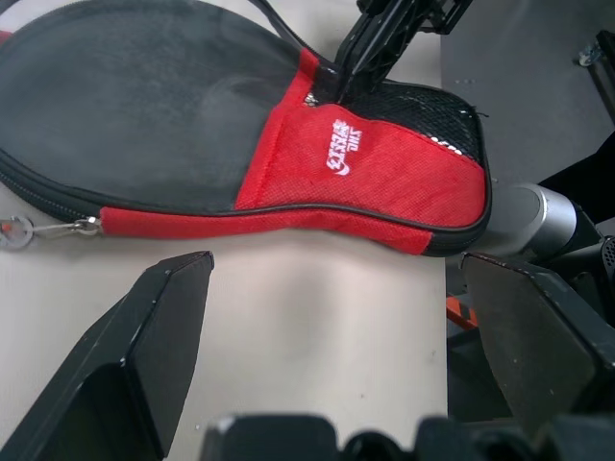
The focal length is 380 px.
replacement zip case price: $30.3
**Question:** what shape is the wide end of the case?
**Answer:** it's rounded, like an oval.

**Question:** Estimate the distance from the camera to the spot at (x=58, y=230).
**Answer:** Around 0.156 meters

**Question:** What's the camera depth reading for the case at (x=193, y=107)?
**Answer:** Around 0.196 meters

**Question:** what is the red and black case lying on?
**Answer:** a white tabletop

**Question:** What is the depth value of the point at (x=562, y=231)?
**Answer:** Around 0.283 meters

**Question:** Tell me the distance between the camera and the point at (x=192, y=331).
**Answer:** Around 0.085 meters

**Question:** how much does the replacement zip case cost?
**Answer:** $30.3

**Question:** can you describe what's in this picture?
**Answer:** a red and black zippered case lies on a white table, with black gripper jaws in the foreground and another black gripper touching the case's narrower end.

